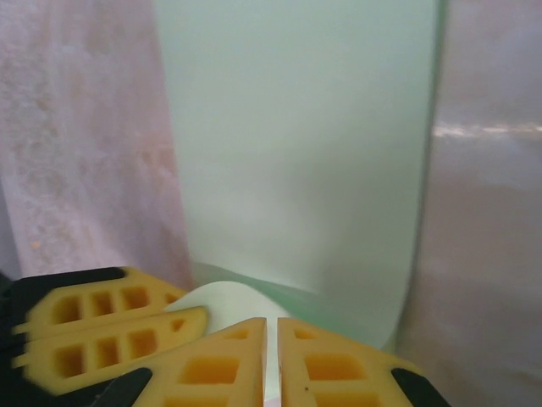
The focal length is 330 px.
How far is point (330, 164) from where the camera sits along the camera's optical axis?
0.291ft

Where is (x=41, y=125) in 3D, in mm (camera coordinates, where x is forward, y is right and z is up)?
(271, -189, 67)

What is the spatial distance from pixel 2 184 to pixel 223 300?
494mm

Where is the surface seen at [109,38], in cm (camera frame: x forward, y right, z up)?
(16.0, -7.8, 8.2)

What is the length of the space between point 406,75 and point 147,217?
138 millimetres

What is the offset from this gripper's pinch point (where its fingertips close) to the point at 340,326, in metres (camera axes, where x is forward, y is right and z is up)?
(0.003, 0.020, 0.001)

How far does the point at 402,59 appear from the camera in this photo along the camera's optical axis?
7.1cm

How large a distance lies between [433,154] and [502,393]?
0.053m

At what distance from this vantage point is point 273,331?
0.378 ft

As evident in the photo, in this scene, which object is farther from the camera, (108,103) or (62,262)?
(62,262)

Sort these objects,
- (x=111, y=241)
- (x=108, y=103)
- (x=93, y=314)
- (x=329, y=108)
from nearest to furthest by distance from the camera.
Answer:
(x=329, y=108) → (x=93, y=314) → (x=108, y=103) → (x=111, y=241)

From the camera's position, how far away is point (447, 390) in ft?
0.258

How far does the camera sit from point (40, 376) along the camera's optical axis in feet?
0.332

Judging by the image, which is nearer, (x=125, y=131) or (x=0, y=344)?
(x=0, y=344)

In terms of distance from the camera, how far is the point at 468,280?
71mm

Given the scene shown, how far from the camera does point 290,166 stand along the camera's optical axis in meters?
0.098

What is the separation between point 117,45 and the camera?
156mm

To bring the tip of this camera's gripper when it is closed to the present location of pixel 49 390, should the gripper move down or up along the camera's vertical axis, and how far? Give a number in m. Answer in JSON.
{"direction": "down", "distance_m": 0.020}

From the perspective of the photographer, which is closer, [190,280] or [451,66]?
[451,66]

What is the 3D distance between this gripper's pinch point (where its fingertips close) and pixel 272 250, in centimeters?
2.7

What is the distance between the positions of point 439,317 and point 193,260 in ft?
0.330

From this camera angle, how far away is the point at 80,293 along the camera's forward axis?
124mm

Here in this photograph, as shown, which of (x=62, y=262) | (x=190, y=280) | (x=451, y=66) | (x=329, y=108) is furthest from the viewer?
(x=62, y=262)

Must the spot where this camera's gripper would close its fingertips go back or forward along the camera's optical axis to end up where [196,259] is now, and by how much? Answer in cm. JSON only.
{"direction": "forward", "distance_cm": 5.0}

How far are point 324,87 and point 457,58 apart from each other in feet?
0.102

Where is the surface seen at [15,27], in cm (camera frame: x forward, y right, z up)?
(26.1, -20.2, 14.2)

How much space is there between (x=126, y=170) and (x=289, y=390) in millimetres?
152
